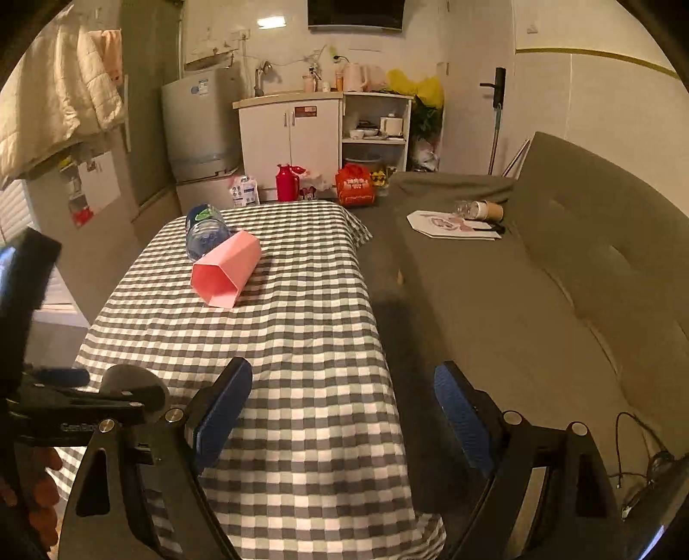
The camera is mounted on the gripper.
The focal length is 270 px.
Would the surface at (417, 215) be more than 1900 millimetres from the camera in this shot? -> Nope.
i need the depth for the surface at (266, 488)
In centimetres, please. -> 15.0 centimetres.
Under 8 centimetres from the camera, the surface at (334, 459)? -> Nope.
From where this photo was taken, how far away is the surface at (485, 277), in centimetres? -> 68.8 centimetres.
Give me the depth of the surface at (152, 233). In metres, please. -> 1.427 metres.
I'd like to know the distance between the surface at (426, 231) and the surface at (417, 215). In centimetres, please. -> 12.7 centimetres.
